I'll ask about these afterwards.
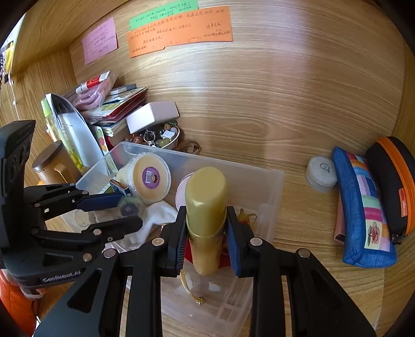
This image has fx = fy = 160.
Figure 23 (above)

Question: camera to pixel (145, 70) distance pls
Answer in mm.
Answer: 254 millimeters.

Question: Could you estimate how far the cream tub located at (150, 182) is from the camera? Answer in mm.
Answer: 198 millimeters.

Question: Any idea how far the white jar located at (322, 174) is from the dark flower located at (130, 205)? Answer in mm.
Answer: 283 millimeters.

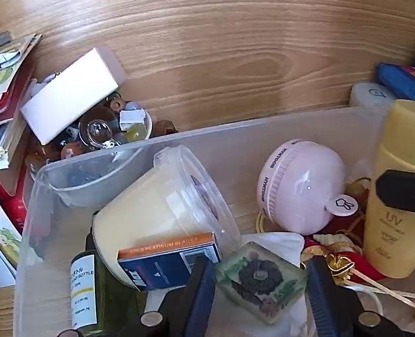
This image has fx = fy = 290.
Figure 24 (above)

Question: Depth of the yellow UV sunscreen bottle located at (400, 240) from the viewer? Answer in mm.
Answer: 123 millimeters.

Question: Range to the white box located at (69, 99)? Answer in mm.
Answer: 180 millimeters.

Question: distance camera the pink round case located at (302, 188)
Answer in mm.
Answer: 161 millimeters.

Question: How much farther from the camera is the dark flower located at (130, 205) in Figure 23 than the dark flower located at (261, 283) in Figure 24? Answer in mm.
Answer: 51 millimeters.

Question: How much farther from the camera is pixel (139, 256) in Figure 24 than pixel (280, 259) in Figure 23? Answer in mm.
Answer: 54 millimeters.

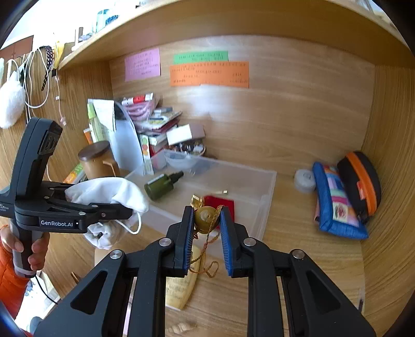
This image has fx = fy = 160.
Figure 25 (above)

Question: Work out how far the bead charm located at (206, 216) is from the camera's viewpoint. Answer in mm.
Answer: 114 millimeters.

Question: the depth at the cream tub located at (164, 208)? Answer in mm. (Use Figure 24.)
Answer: 131 millimeters.

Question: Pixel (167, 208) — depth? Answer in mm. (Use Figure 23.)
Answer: 185 millimeters.

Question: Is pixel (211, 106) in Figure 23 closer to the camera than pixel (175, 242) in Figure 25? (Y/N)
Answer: N.

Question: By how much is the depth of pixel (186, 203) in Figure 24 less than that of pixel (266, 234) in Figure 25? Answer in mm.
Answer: 124 millimeters.

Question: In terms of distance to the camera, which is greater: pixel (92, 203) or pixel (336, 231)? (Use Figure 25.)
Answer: Pixel (336, 231).

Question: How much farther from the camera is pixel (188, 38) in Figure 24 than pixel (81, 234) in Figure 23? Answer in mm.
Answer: 158 millimeters.

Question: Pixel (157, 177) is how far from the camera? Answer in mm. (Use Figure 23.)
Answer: 206 millimeters.

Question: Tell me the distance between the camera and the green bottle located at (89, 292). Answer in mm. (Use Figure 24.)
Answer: 133 millimeters.

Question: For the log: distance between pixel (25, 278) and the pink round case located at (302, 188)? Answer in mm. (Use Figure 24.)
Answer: 158 millimeters.

